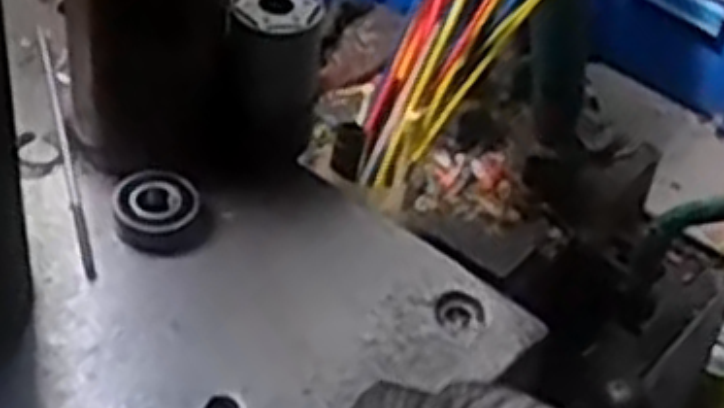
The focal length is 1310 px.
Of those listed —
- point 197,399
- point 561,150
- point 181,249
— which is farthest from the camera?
point 561,150

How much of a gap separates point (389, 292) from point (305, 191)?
0.067 m

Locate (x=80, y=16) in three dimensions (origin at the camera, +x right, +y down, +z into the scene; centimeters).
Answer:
(-11.0, -7.3, 50.8)

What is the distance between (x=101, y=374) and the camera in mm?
472

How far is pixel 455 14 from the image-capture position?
0.603 metres

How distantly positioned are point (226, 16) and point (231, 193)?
7.5 cm

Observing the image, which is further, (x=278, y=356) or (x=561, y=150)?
(x=561, y=150)

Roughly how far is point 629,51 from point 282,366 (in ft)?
3.124

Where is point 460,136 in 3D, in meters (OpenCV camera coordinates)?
(0.053, -0.036, 0.703)

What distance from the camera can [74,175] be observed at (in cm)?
54.3

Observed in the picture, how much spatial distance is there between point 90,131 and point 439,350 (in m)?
0.174

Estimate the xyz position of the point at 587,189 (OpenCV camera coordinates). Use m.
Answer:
(0.117, -0.008, 0.687)

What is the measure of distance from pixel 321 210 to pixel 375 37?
27.2 cm

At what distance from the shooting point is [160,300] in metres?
0.496

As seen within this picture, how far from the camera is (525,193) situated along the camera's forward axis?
0.681 meters

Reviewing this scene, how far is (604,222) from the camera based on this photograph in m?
0.696

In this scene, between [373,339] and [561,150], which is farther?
[561,150]

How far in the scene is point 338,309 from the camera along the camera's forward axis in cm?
50.0

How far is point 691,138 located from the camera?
1.299 m

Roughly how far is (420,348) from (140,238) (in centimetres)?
11.8

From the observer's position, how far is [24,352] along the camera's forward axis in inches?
18.62

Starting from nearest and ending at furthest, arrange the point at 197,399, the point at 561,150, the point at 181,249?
the point at 197,399 < the point at 181,249 < the point at 561,150
